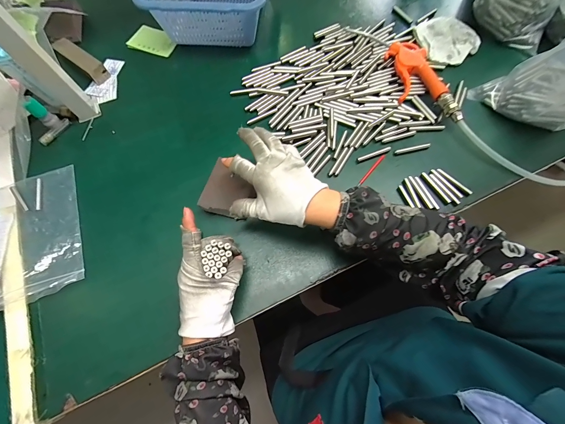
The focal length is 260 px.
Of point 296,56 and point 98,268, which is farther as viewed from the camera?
point 296,56

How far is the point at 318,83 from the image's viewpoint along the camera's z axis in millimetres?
474

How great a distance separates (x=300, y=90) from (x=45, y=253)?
1.541 ft

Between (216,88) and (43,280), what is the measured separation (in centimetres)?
40.5

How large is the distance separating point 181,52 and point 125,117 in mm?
183

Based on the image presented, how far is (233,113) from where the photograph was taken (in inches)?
18.19

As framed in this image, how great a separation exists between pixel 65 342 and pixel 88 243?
0.427 ft

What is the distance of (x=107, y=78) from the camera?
504 millimetres

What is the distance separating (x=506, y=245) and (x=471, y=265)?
0.115 feet

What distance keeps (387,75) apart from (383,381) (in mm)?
478

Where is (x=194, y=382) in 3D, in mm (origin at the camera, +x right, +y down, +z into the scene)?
(-91, 176, 267)

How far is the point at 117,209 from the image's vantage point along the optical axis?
0.41 metres

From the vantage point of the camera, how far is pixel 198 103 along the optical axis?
0.48 metres

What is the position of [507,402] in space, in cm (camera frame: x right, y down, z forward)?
(12.2, 10.3, 14.0)

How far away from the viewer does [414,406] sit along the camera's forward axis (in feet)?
0.57

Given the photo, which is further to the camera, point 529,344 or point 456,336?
point 456,336

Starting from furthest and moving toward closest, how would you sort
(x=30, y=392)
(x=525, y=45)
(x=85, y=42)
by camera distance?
(x=85, y=42)
(x=525, y=45)
(x=30, y=392)

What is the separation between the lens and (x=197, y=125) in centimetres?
46.2

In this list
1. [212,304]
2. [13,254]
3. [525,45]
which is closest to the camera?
[212,304]

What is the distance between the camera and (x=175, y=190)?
0.43 m

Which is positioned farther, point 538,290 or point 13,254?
point 13,254

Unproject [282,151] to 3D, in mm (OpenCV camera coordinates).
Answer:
(0, -78, 332)

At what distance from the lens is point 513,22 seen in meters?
0.47
